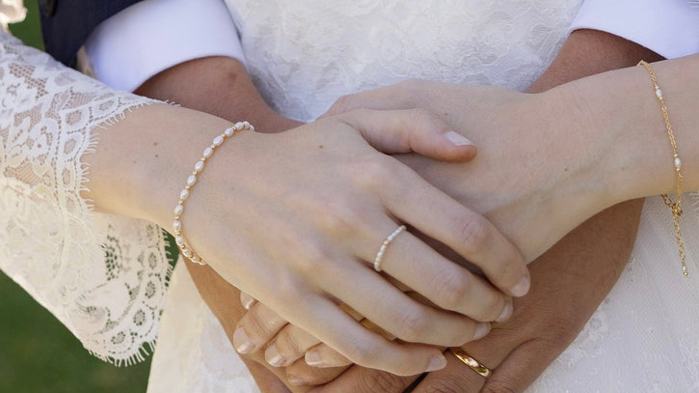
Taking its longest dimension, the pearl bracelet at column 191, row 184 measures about 6.5 centimetres.
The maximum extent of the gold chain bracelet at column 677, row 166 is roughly 10.0 centimetres.
